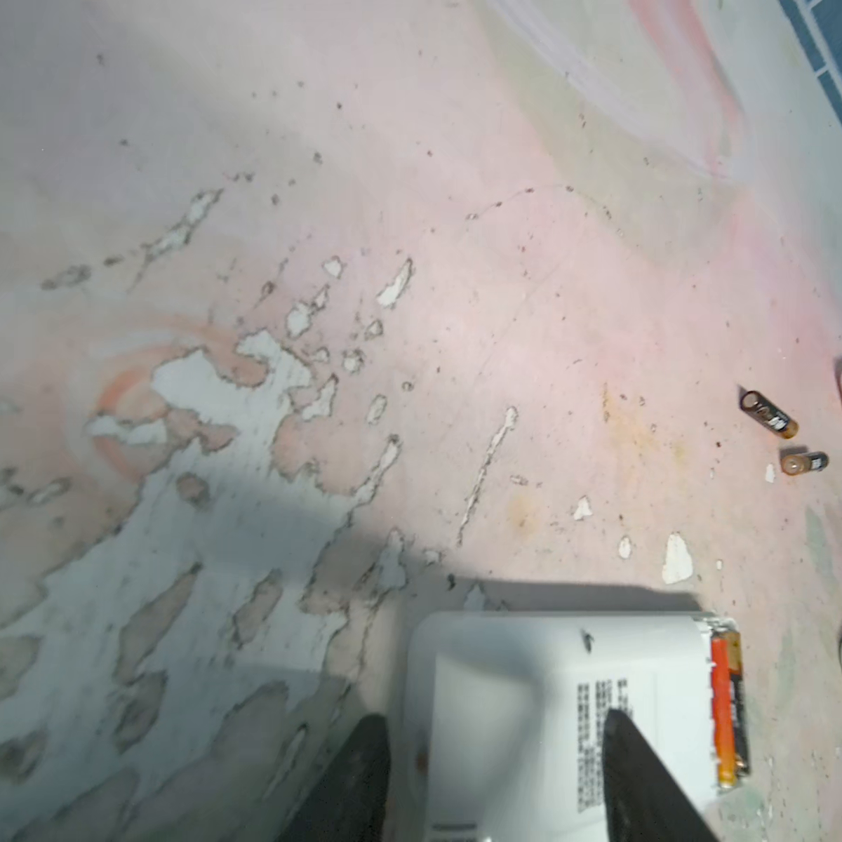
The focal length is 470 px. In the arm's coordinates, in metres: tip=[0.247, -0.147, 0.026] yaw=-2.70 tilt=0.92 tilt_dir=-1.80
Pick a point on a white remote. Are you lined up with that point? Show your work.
White remote: pixel (563, 657)
Going straight down, the gripper lands at: (477, 730)
Gap right in the picture ≈ 0.025 m
Gap up in the picture ≈ 0.010 m
Picture right, in the arm's axes = (cos(yaw), sin(yaw)) = (cos(-2.70), sin(-2.70)) = (-0.904, -0.427)
Picture up, in the arm's axes = (-sin(yaw), cos(yaw)) = (0.427, -0.904)
Move = gap right * picture right + gap up * picture up = 0.025 * (-0.904, -0.427) + 0.010 * (0.427, -0.904) = (-0.018, -0.020) m
New position = tip + move = (0.247, -0.147) + (-0.018, -0.020) = (0.229, -0.167) m
Distance to move = sqrt((-0.018)^2 + (-0.020)^2) = 0.027 m
Lined up (within 0.02 m)? 0.027 >= 0.02, so no
